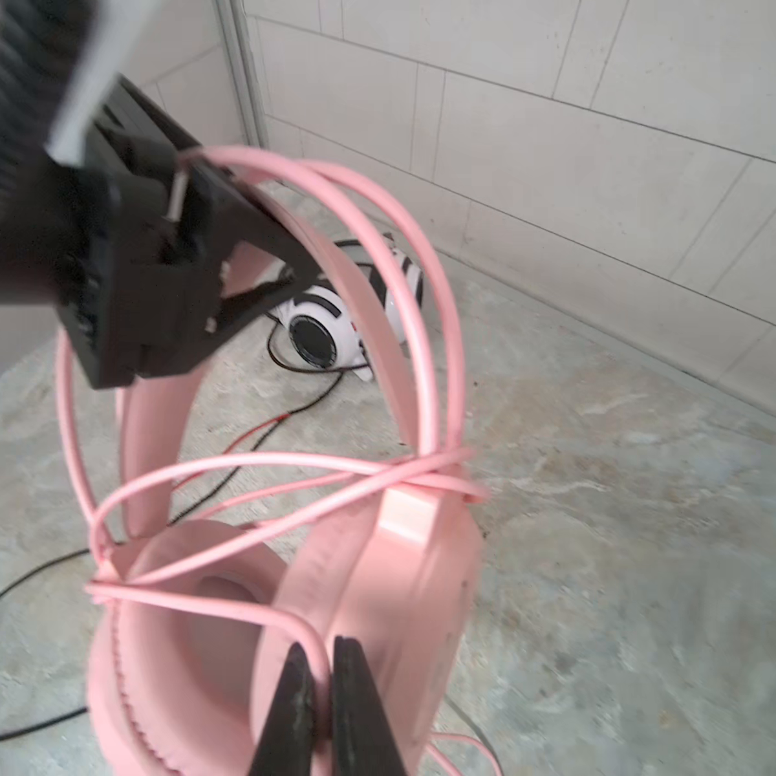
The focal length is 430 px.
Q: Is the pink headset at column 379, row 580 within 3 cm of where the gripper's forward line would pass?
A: yes
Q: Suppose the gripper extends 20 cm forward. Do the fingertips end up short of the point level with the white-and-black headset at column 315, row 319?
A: yes
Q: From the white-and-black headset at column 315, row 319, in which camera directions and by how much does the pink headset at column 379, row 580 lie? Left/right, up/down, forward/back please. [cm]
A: right by 2.5 cm; down by 13.7 cm; back by 35.2 cm
